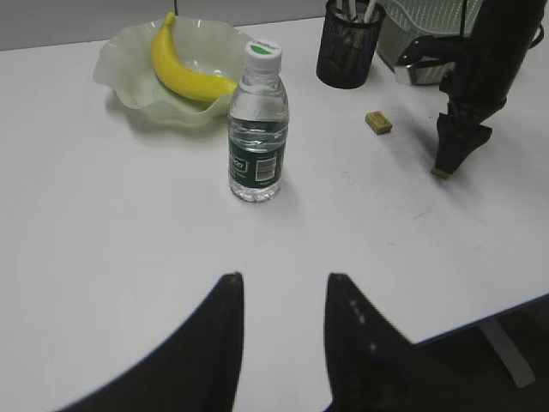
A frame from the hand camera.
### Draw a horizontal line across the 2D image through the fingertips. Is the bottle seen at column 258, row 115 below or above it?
above

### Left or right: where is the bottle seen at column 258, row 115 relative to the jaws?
left

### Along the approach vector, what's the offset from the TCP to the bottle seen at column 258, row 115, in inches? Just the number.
10.9

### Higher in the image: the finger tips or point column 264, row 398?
the finger tips

